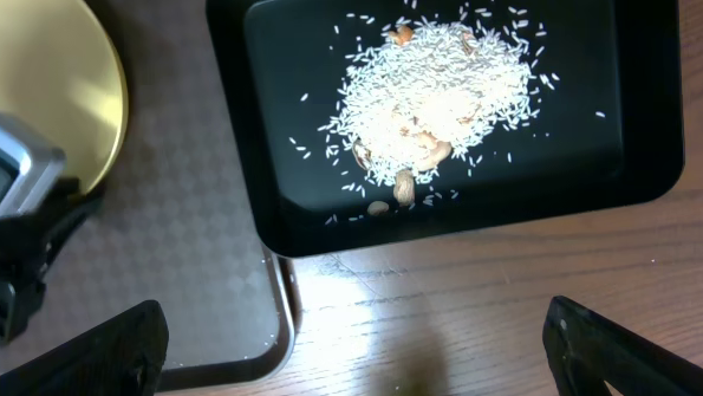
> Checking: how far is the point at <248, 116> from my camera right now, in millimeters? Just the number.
266
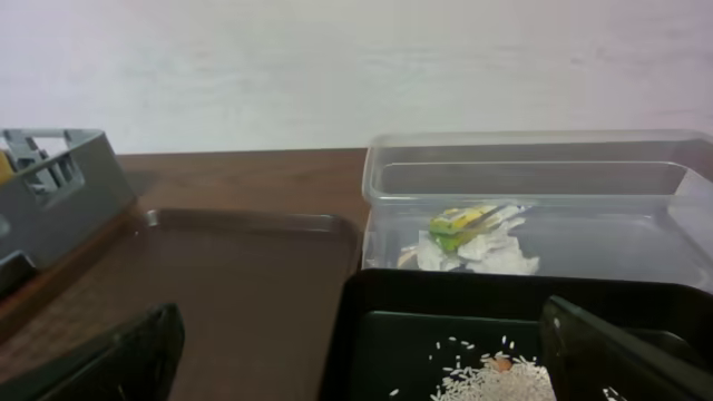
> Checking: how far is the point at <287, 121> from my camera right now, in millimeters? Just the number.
608
